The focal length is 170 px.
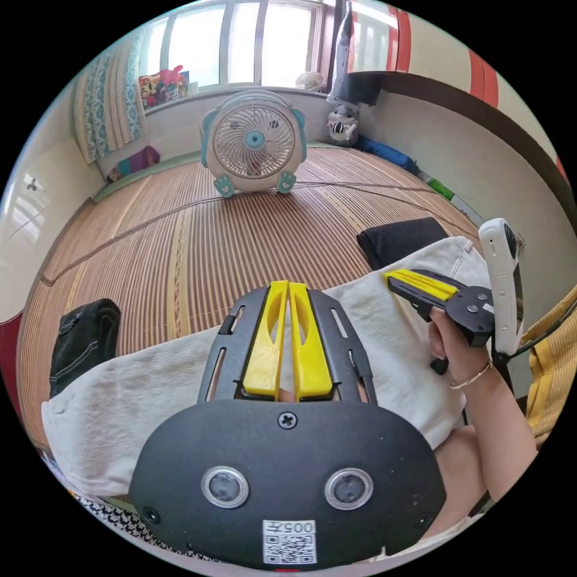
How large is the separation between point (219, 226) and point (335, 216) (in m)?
0.351

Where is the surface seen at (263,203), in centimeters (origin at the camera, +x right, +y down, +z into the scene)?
(-8.6, -29.3, 51.1)

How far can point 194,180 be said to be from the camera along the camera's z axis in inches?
25.46

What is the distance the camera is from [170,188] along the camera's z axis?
62.1 cm

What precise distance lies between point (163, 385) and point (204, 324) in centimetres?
12.9

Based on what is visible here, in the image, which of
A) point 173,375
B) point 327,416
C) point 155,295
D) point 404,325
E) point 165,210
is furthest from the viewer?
point 165,210

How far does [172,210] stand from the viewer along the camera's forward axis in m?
0.490

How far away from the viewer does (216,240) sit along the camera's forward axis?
40.2 centimetres

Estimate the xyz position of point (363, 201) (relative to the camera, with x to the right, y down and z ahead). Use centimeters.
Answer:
(28.9, -35.1, 56.5)

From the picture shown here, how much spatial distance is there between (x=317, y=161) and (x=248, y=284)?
0.947 metres

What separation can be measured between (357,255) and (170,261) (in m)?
0.467

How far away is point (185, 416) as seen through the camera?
1.74 inches

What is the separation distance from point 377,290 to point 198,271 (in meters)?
0.365

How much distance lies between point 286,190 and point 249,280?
0.393m

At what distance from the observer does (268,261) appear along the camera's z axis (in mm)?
372

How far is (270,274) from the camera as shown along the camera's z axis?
0.353 m

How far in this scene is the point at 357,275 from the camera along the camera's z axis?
0.362 m

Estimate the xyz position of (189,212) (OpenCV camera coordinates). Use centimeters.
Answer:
(-33.7, -26.8, 47.2)

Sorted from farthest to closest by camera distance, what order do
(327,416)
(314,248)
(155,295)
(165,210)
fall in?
(165,210) > (314,248) > (155,295) > (327,416)

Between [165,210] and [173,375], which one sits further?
[165,210]

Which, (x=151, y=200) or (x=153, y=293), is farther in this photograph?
(x=151, y=200)

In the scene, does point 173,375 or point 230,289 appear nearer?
point 173,375

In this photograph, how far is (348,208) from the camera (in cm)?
52.5
